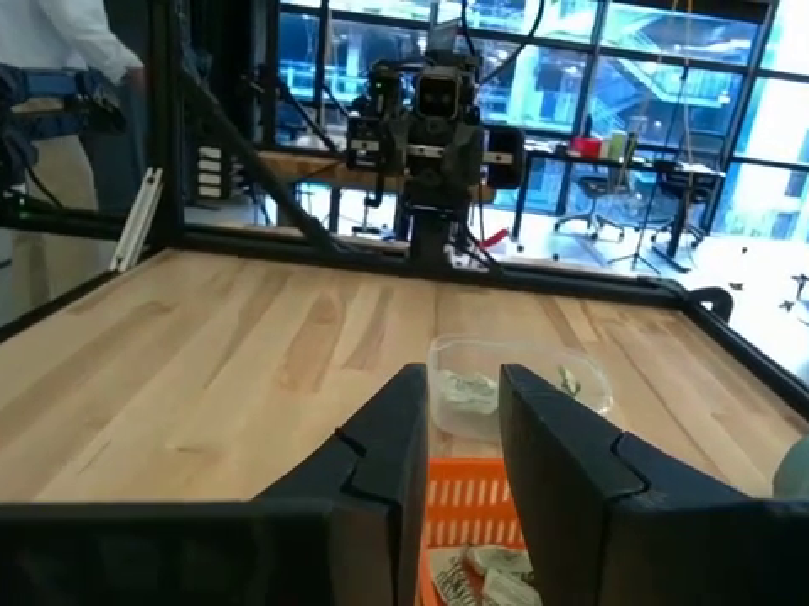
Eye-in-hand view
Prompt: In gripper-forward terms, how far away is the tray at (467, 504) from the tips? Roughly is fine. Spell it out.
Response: fifteen centimetres

